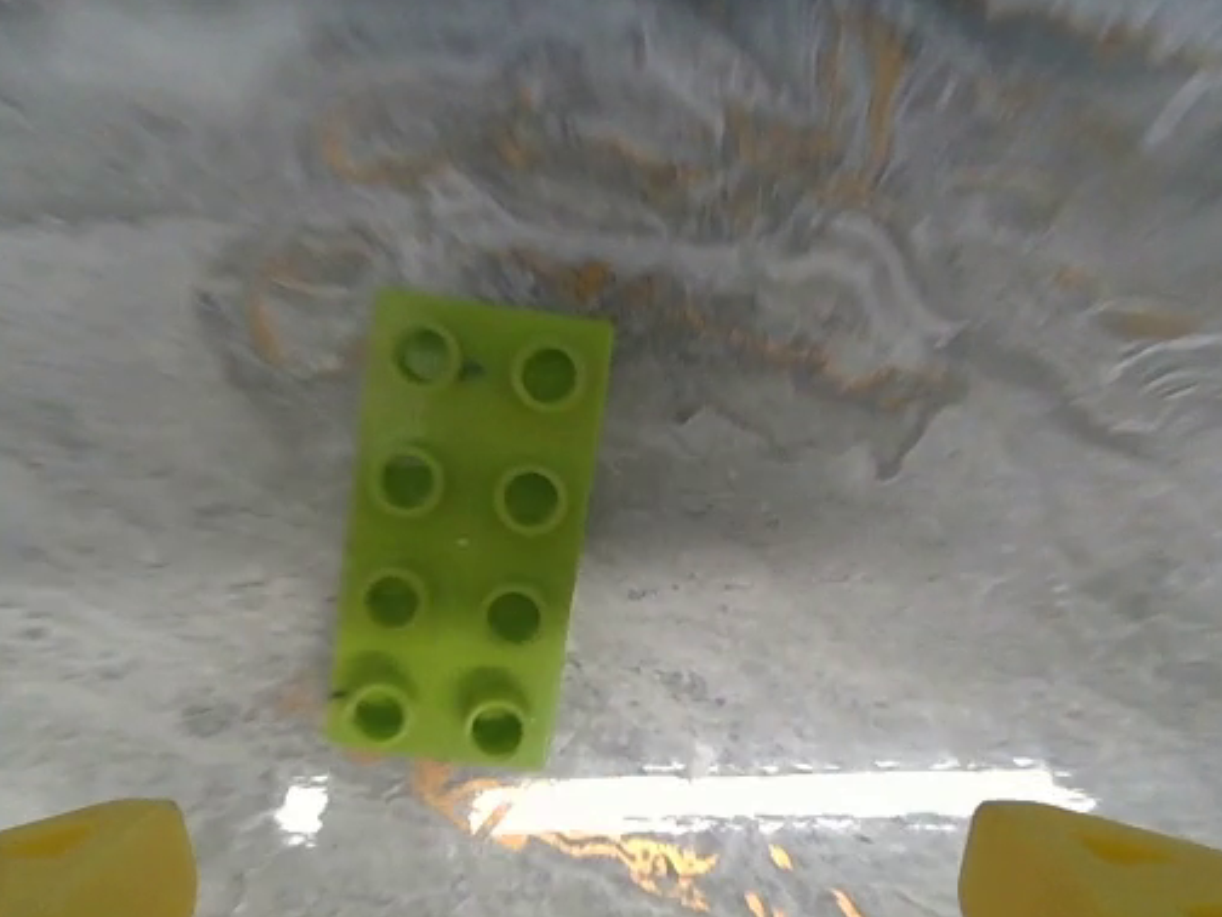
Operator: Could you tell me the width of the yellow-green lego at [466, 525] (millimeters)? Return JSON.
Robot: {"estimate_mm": 31}
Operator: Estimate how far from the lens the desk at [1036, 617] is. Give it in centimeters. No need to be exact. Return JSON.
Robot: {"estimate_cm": 14}
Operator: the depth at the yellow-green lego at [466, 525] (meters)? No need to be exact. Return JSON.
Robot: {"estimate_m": 0.13}
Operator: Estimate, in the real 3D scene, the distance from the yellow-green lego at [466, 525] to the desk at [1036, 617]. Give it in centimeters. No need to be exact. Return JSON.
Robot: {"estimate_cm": 9}
